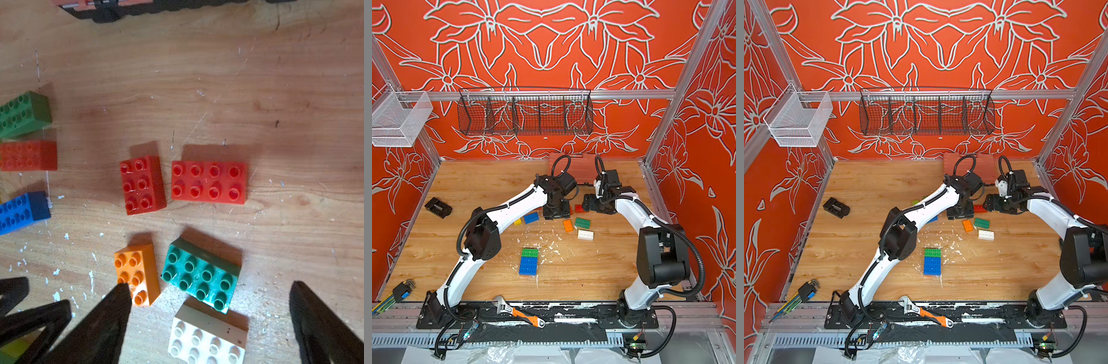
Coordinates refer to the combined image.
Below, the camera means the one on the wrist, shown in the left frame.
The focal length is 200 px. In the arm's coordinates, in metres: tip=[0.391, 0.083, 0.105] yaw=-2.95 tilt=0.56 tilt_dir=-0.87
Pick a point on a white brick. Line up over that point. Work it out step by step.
White brick: at (206, 340)
Where the gripper would land: (241, 241)
Gap right in the picture ≈ -0.027 m
Gap up in the picture ≈ -0.075 m
Picture right, in the arm's axes = (cos(yaw), sin(yaw)) = (cos(-2.95), sin(-2.95)) = (-0.982, -0.190)
Picture up, in the arm's axes = (-sin(yaw), cos(yaw)) = (0.190, -0.982)
Move = gap right × picture right + gap up × picture up = -0.027 × (-0.982, -0.190) + (-0.075) × (0.190, -0.982) = (0.012, 0.079) m
Target = tip + move = (0.391, 0.083) + (0.012, 0.079) = (0.403, 0.162) m
Distance to move = √(0.012² + 0.079²) = 0.080 m
Lined up already (within 0.02 m)? 0.080 ≥ 0.02, so no
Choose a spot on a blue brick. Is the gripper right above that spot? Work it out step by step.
Blue brick: at (19, 212)
Where the gripper would land: (241, 241)
Gap right in the picture ≈ -0.256 m
Gap up in the picture ≈ 0.014 m
Picture right, in the arm's axes = (cos(yaw), sin(yaw)) = (cos(-2.95), sin(-2.95)) = (-0.982, -0.190)
Picture up, in the arm's axes = (-sin(yaw), cos(yaw)) = (0.190, -0.982)
Move = gap right × picture right + gap up × picture up = -0.256 × (-0.982, -0.190) + 0.014 × (0.190, -0.982) = (0.254, 0.035) m
Target = tip + move = (0.391, 0.083) + (0.254, 0.035) = (0.645, 0.118) m
Distance to move = √(0.254² + 0.035²) = 0.256 m
Lined up (within 0.02 m)? 0.256 ≥ 0.02, so no
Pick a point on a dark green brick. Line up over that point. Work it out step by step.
Dark green brick: at (201, 277)
Where the gripper would land: (241, 241)
Gap right in the picture ≈ -0.030 m
Gap up in the picture ≈ -0.024 m
Picture right, in the arm's axes = (cos(yaw), sin(yaw)) = (cos(-2.95), sin(-2.95)) = (-0.982, -0.190)
Picture up, in the arm's axes = (-sin(yaw), cos(yaw)) = (0.190, -0.982)
Move = gap right × picture right + gap up × picture up = -0.030 × (-0.982, -0.190) + (-0.024) × (0.190, -0.982) = (0.025, 0.029) m
Target = tip + move = (0.391, 0.083) + (0.025, 0.029) = (0.416, 0.112) m
Distance to move = √(0.025² + 0.029²) = 0.038 m
Lined up already (within 0.02 m)? 0.038 ≥ 0.02, so no
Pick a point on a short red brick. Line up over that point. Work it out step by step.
Short red brick: at (143, 184)
Where the gripper would land: (241, 241)
Gap right in the picture ≈ -0.088 m
Gap up in the picture ≈ 0.047 m
Picture right, in the arm's axes = (cos(yaw), sin(yaw)) = (cos(-2.95), sin(-2.95)) = (-0.982, -0.190)
Picture up, in the arm's axes = (-sin(yaw), cos(yaw)) = (0.190, -0.982)
Move = gap right × picture right + gap up × picture up = -0.088 × (-0.982, -0.190) + 0.047 × (0.190, -0.982) = (0.095, -0.029) m
Target = tip + move = (0.391, 0.083) + (0.095, -0.029) = (0.486, 0.054) m
Distance to move = √(0.095² + (-0.029)²) = 0.099 m
Lined up already (within 0.02 m)? 0.099 ≥ 0.02, so no
